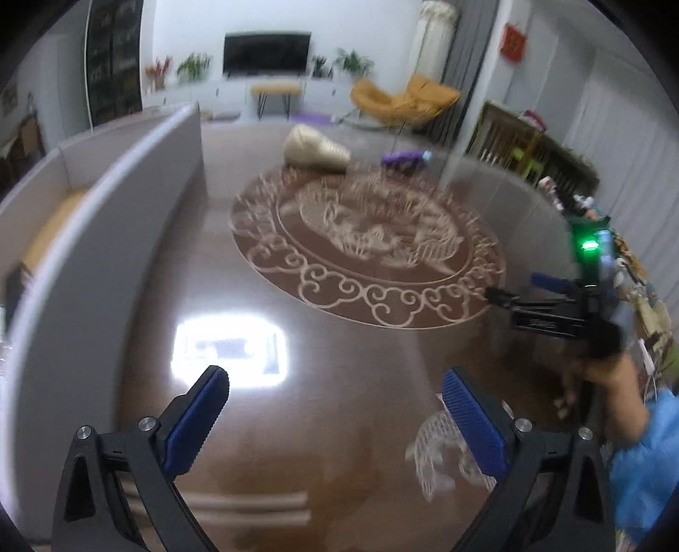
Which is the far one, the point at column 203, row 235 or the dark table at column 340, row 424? The point at column 203, row 235.
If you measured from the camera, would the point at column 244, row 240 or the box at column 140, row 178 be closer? The box at column 140, row 178.
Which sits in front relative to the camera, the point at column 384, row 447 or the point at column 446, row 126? The point at column 384, row 447.
